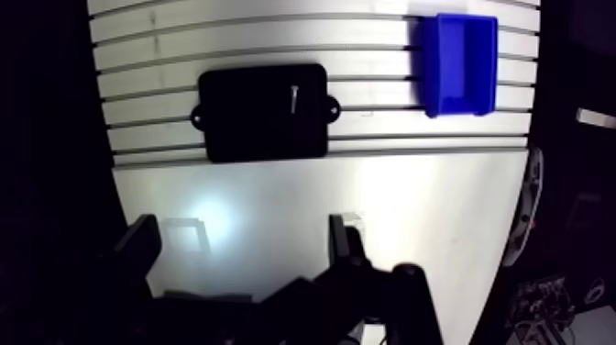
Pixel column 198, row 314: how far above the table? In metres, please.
0.487 m

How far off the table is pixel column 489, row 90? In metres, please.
0.063 m

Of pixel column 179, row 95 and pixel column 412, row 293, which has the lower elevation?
pixel column 179, row 95

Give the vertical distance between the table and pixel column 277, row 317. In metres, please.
0.488 m

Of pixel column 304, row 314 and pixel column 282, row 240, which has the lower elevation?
pixel column 282, row 240

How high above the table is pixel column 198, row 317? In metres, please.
0.488 m

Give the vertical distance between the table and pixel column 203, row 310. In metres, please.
0.485 m

